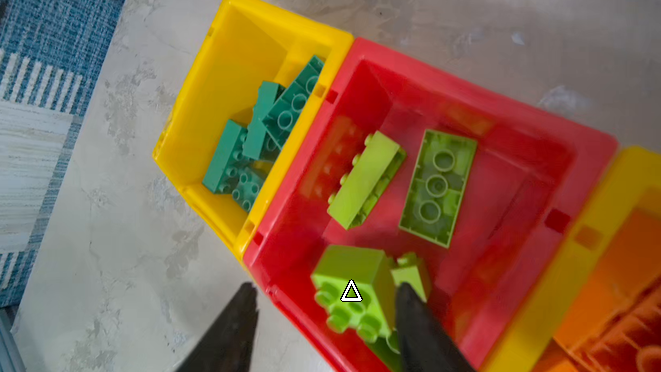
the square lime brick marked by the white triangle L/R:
Right.
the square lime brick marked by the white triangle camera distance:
4.8 in.
